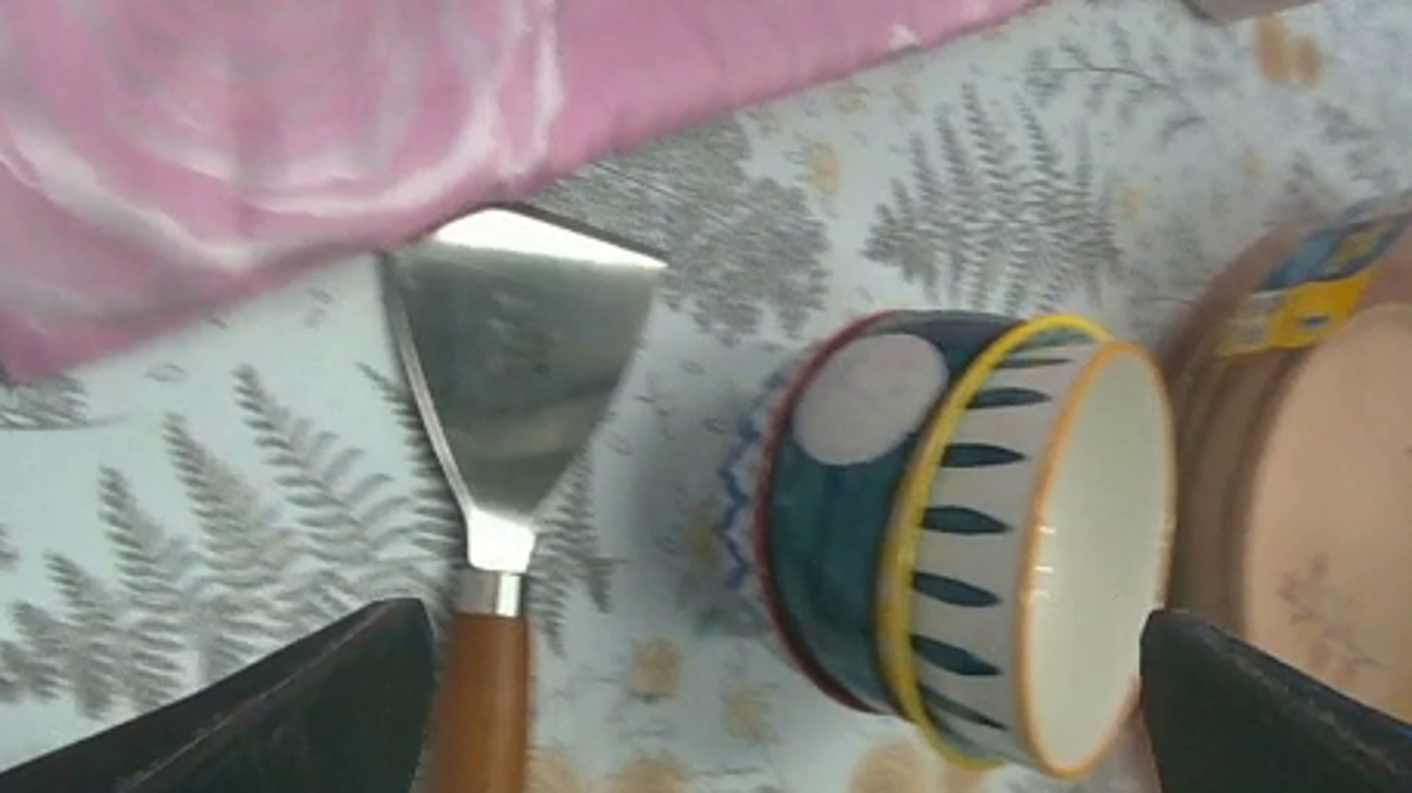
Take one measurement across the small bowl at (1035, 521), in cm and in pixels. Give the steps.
True size ≈ 10.3 cm
Edges: (974, 756), (1086, 344)
Size in the image = √((1086 − 974)² + (756 − 344)²) = 427 px
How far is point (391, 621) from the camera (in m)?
0.136
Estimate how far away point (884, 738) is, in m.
0.430
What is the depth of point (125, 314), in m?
0.251
